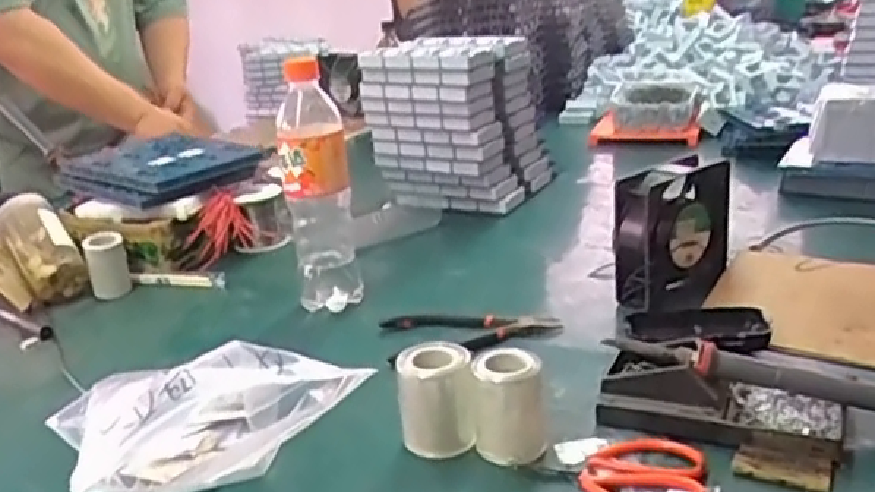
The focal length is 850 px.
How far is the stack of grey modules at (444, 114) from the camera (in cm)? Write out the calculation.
Opposite edges: (367, 124), (536, 124)
True size ~ 22.3 cm
Size in the image = 536 - 367 = 169 px
Distance from the camera = focal length * true size / size in the image = 850 * 22.3 / 169 = 112.2 cm
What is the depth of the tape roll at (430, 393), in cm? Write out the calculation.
Opposite edges: (432, 341), (439, 459)
True size ~ 8.4 cm
Size in the image = sqrt((439 - 432)**2 + (459 - 341)**2) = 118 px
Distance from the camera = focal length * true size / size in the image = 850 * 8.4 / 118 = 60.5 cm
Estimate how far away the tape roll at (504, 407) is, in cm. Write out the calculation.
Opposite edges: (507, 347), (513, 466)
True size ~ 8.1 cm
Size in the image = sqrt((513 - 507)**2 + (466 - 347)**2) = 119 px
Distance from the camera = focal length * true size / size in the image = 850 * 8.1 / 119 = 57.9 cm
